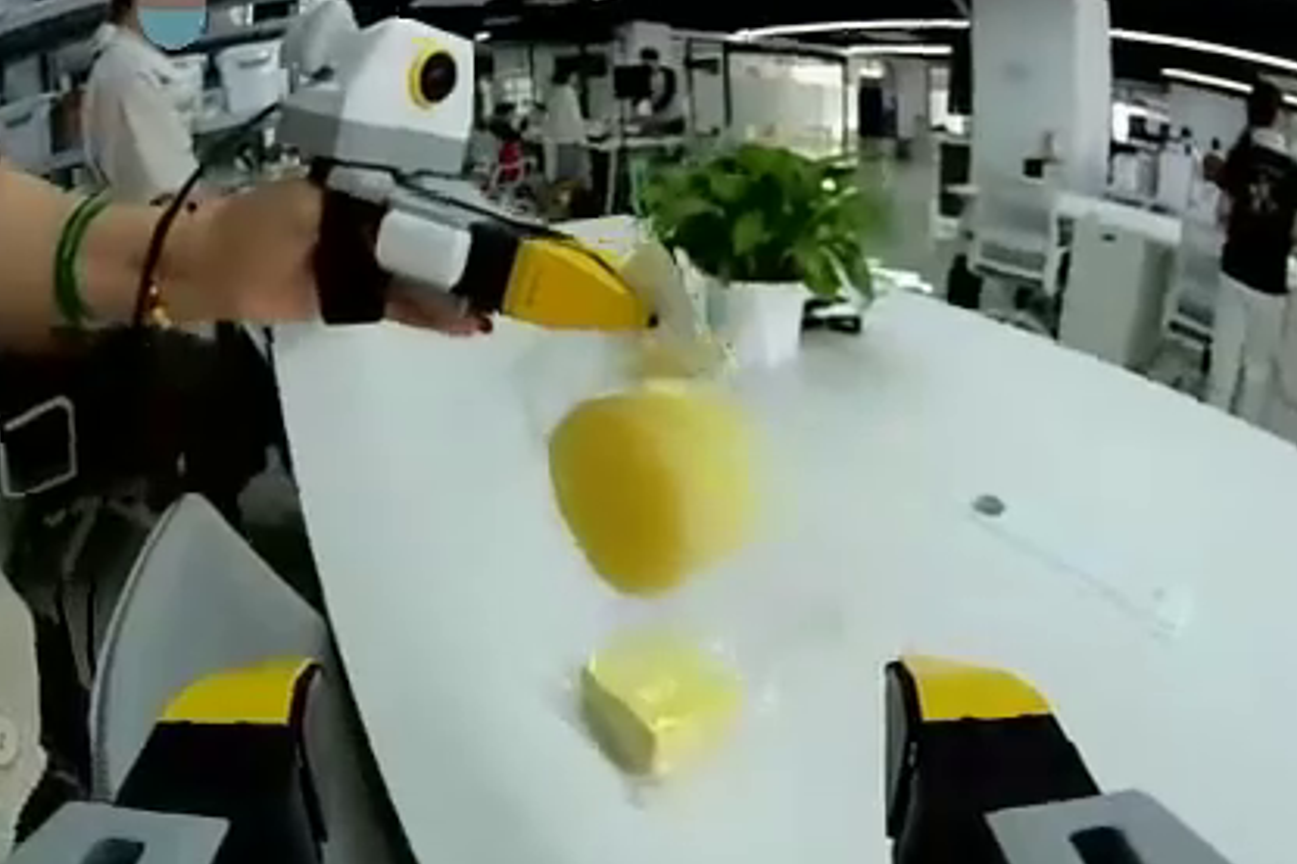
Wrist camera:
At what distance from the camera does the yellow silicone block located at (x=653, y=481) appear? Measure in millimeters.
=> 215 mm
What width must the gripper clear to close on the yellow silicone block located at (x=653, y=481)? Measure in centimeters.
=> 7.4 cm
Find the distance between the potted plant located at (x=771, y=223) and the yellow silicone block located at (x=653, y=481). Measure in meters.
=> 0.700 m
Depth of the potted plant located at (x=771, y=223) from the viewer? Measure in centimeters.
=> 83.7 cm
